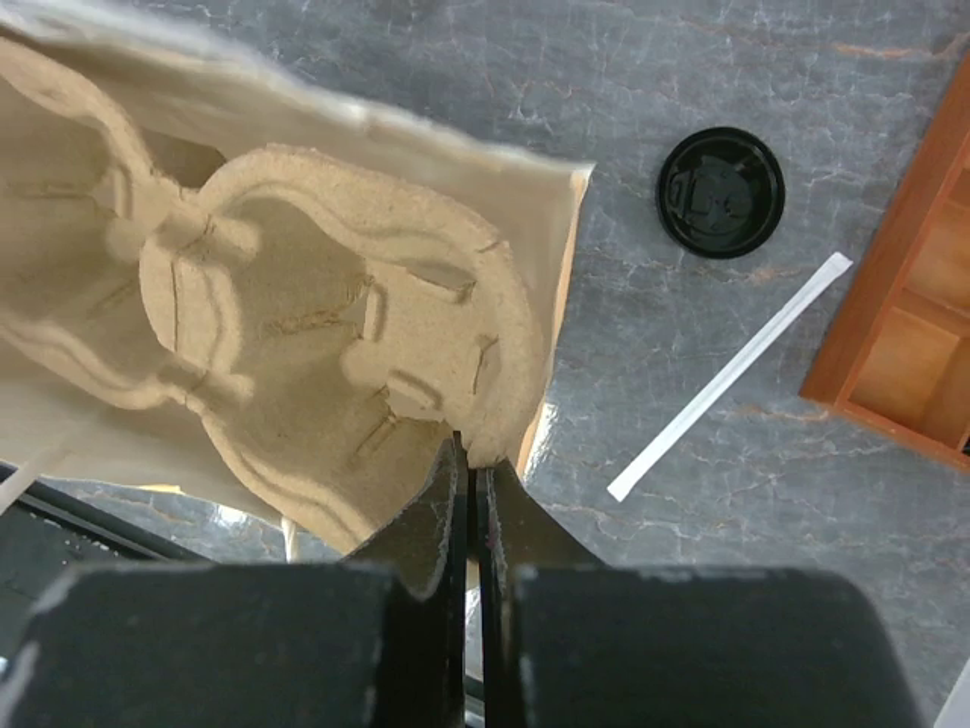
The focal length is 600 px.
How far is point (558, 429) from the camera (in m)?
0.44
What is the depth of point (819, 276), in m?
0.43
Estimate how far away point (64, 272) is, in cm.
21.3
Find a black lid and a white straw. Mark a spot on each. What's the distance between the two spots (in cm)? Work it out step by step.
Black lid: pixel (719, 185), depth: about 42.3 cm
White straw: pixel (837, 264), depth: about 42.7 cm
Offset across the image: about 10.4 cm
Depth offset = 42.7 - 42.3 = 0.4 cm
Distance = sqrt(offset across the image^2 + depth offset^2) = sqrt(10.4^2 + 0.4^2) = 10.4 cm
